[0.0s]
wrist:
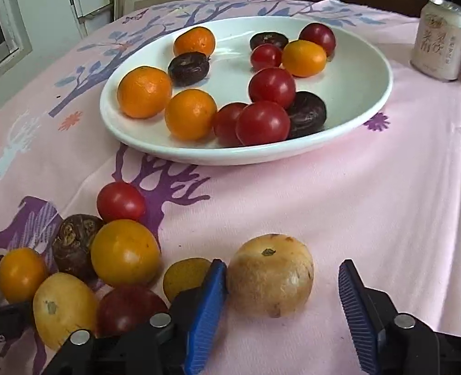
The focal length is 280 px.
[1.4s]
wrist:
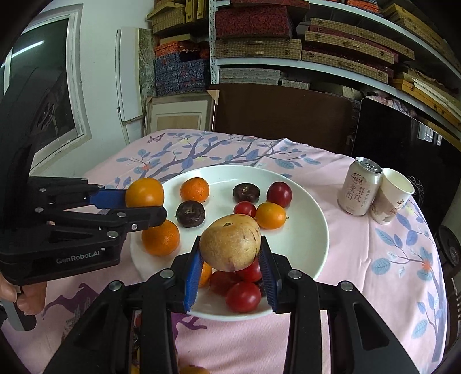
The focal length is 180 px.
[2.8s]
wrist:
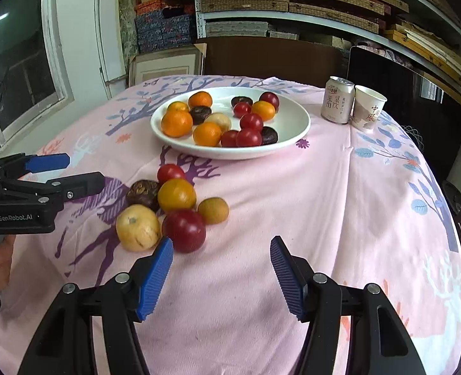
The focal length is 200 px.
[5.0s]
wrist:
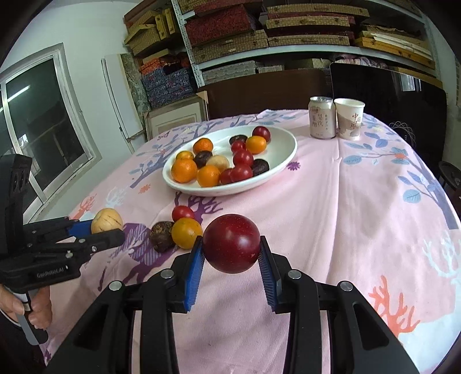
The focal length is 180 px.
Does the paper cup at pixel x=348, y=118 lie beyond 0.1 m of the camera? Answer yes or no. Yes.
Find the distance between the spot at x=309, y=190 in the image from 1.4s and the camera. Around 0.312 m.
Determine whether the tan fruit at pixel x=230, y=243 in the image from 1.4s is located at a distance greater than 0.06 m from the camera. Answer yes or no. Yes.
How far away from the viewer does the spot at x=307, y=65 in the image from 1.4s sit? Around 0.713 m.
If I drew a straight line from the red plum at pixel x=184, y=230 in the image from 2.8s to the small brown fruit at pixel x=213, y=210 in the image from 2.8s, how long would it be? Around 0.036 m.
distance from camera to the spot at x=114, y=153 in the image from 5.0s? Around 1.207 m.
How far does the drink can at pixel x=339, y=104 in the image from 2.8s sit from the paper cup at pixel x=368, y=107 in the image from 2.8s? Around 0.062 m.
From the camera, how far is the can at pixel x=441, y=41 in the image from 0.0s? Around 0.207 m.
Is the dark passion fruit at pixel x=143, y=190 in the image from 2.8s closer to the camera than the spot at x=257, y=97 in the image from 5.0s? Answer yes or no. Yes.
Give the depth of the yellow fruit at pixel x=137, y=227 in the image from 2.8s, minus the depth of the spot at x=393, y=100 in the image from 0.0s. -0.069 m.
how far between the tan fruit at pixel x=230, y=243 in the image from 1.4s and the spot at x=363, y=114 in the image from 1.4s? Around 0.968 m.
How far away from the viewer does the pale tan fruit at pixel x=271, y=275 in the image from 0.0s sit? Around 0.105 m.
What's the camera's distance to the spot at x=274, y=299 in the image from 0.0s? Around 0.103 m.
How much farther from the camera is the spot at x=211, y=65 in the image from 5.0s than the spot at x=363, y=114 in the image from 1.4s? 0.348 m.
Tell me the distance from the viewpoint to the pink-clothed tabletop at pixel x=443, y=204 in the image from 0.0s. Around 0.142 m.
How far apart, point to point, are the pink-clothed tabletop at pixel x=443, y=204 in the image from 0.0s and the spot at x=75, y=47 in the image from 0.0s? Around 0.622 m.
